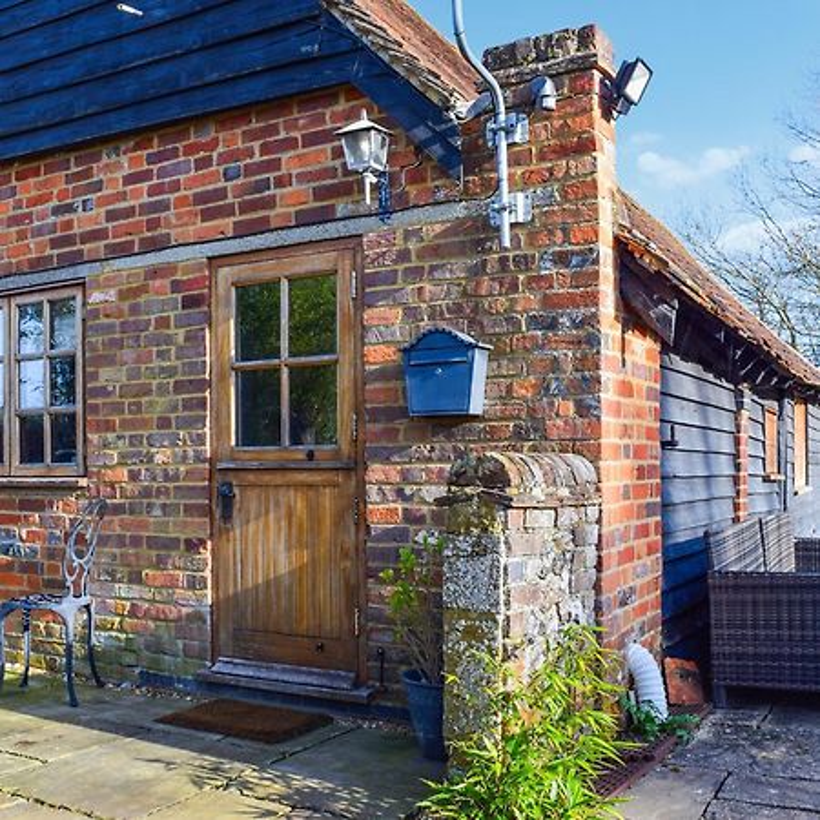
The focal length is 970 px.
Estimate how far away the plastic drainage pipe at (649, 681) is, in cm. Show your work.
Edge pixels: (637, 642), (660, 720)
Real size ~ 37.7 cm
Size in pixels = sqrt((660 - 637)**2 + (720 - 642)**2) = 81 px
Depth = focal length * real size / size in pixels = 970 * 37.7 / 81 = 451.5 cm
